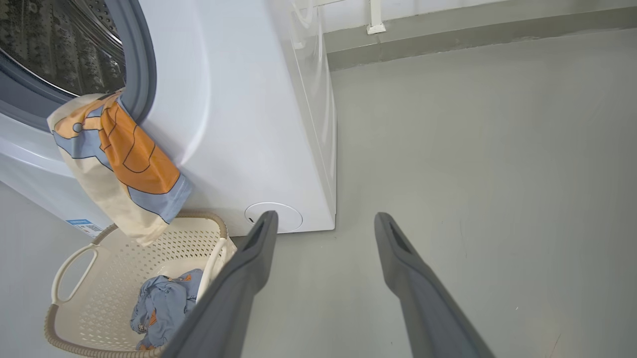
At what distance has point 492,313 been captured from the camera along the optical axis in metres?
0.340

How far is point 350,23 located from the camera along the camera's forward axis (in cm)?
92.5

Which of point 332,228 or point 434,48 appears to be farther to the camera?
point 434,48

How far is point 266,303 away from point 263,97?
34.9 cm

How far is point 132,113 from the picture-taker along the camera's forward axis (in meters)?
0.301

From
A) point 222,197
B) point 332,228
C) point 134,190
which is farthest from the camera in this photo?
point 332,228

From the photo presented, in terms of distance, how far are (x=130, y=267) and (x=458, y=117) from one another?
81.0 centimetres

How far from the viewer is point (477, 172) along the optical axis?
0.497 m

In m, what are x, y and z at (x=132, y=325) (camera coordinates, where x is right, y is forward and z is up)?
(-0.316, 0.409, -0.255)

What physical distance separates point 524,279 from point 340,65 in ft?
2.610

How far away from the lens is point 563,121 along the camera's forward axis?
53.0cm

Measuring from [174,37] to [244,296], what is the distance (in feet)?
0.862

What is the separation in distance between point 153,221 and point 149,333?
0.647 feet

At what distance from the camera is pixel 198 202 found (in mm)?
415

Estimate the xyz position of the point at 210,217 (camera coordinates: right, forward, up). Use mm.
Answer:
(-175, 405, -66)

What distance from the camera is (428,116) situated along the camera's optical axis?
2.116 ft

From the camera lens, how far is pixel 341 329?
1.225 ft

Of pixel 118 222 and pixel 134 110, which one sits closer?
pixel 134 110

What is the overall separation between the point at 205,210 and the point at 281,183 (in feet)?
0.540

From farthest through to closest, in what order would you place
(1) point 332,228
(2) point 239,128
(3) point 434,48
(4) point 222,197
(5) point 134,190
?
(3) point 434,48 > (1) point 332,228 > (4) point 222,197 > (5) point 134,190 > (2) point 239,128

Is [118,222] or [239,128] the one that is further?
[118,222]

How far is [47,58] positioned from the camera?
1.382 feet

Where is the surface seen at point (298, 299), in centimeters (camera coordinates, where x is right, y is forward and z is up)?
(-3.1, 41.9, -20.8)
